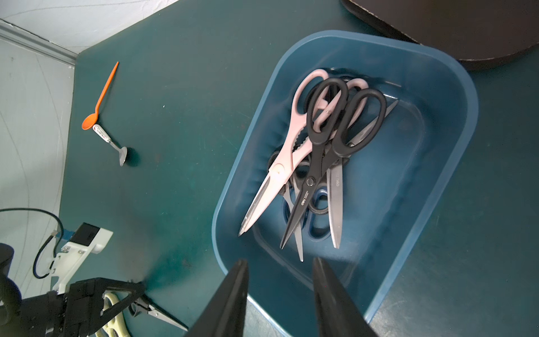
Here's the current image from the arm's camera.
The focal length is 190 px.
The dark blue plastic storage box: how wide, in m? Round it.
0.17
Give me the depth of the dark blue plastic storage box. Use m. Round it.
0.19
